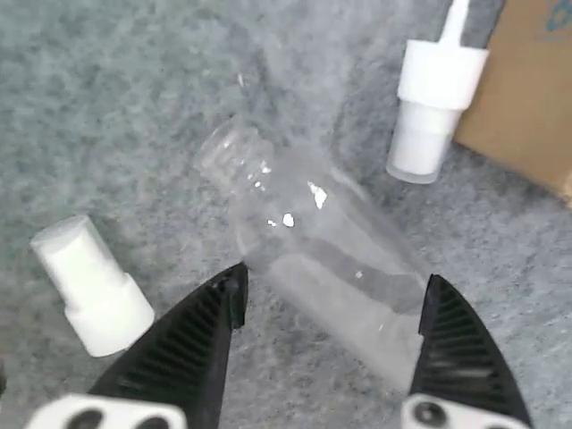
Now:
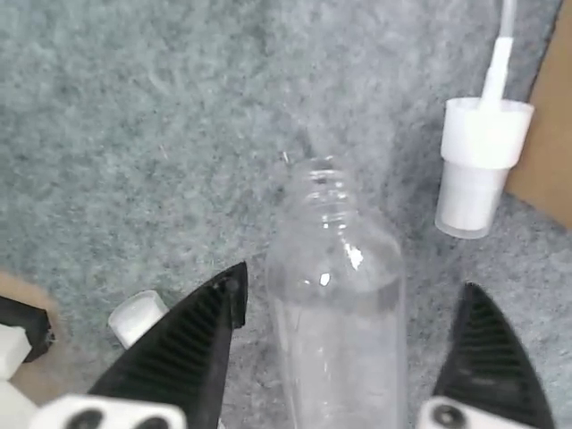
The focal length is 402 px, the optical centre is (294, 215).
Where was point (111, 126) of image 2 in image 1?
[48, 20]
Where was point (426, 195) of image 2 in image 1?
[379, 141]
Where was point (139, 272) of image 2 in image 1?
[70, 193]
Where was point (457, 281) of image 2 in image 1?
[403, 234]
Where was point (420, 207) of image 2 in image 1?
[373, 153]
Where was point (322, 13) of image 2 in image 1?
out of view
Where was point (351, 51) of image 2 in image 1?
out of view
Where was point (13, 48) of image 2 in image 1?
out of view
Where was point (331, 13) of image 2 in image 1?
out of view
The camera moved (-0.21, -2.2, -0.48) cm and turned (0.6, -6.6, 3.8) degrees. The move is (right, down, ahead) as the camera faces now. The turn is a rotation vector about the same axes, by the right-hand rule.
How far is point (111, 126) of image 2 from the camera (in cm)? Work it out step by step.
Same point in image 1: (48, 20)
Lens distortion: small
With the camera's turn undone = (48, 20) rotated by (-0.6, 6.6, -3.8) degrees = (98, 51)
Parallax in y = 51 - 126 = -75 px
Pixels from centre = 51 - 215 = -164 px
Depth = (focal length × move down - pixels from centre × move ahead) / parallax = (402 × (-2.2) - (-164) × (-0.48)) / (-75) = (-884.4 - 78.72) / (-75) = -963.12 / (-75) = 12.8 cm
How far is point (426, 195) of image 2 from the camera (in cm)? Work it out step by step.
Same point in image 1: (379, 141)
Lens distortion: small
With the camera's turn undone = (379, 141) rotated by (-0.6, 6.6, -3.8) degrees = (423, 136)
Parallax in y = 136 - 195 = -59 px
Pixels from centre = 136 - 215 = -79 px
Depth = (focal length × move down - pixels from centre × move ahead) / parallax = (402 × (-2.2) - (-79) × (-0.48)) / (-59) = (-884.4 - 37.92) / (-59) = -922.32 / (-59) = 15.6 cm
